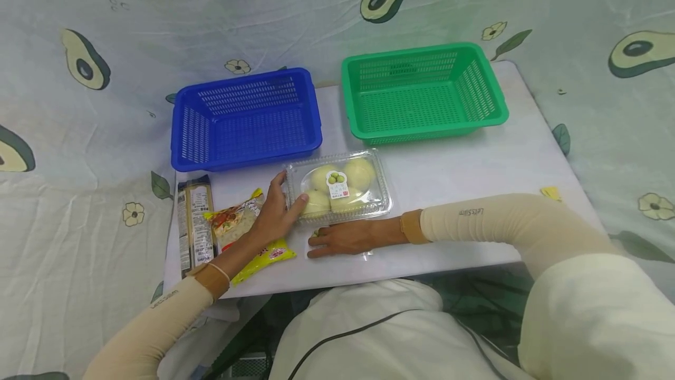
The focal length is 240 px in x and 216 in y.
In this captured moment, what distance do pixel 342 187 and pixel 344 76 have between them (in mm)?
316

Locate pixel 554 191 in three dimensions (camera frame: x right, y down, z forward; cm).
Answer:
(50.4, 0.4, 55.8)

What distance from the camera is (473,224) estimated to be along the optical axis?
33.7 cm

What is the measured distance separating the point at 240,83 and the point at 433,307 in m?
0.775

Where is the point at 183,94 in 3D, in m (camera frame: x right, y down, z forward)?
(-0.385, -0.268, 0.608)

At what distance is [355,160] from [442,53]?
39.8 centimetres

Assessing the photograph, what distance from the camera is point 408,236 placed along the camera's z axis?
0.409m

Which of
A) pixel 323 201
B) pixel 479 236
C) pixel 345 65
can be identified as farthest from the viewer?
pixel 345 65

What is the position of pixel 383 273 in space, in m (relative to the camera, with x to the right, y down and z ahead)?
(0.104, 0.208, 0.540)

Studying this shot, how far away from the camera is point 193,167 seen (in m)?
0.575

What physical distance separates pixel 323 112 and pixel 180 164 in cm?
39.3

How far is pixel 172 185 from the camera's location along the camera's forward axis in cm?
61.8

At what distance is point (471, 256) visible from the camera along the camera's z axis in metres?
0.538

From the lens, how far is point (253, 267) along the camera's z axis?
1.752 feet

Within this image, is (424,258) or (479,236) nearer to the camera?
(479,236)

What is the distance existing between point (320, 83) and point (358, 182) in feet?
1.246

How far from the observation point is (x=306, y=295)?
2.050 feet

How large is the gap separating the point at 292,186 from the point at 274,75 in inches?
13.72

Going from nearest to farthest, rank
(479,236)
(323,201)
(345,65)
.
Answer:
(479,236) < (323,201) < (345,65)

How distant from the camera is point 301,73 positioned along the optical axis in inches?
24.71

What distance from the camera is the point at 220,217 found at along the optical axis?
1.826 ft
